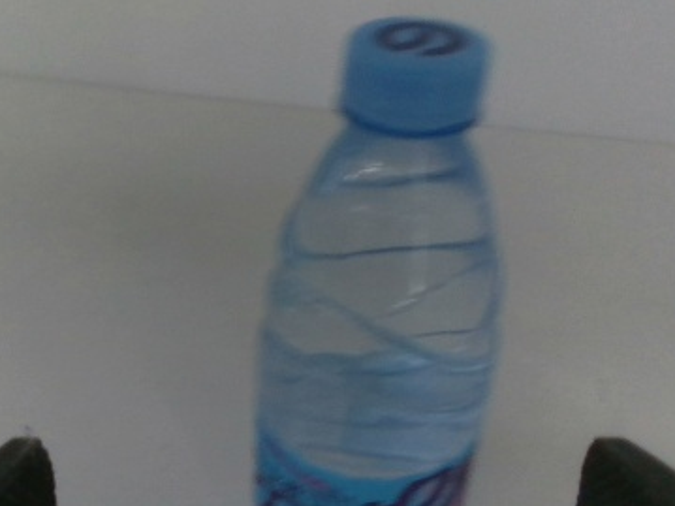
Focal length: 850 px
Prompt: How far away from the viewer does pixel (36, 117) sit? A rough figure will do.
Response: Approx. 521 mm

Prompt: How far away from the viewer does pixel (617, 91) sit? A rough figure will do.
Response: Approx. 527 mm

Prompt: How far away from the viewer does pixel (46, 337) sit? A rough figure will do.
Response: Approx. 352 mm

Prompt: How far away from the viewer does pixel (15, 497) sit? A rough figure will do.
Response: Approx. 97 mm

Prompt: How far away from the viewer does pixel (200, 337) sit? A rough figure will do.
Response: Approx. 362 mm

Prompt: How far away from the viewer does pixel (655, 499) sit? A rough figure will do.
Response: Approx. 99 mm

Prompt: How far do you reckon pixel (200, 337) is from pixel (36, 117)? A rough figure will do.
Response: Approx. 237 mm

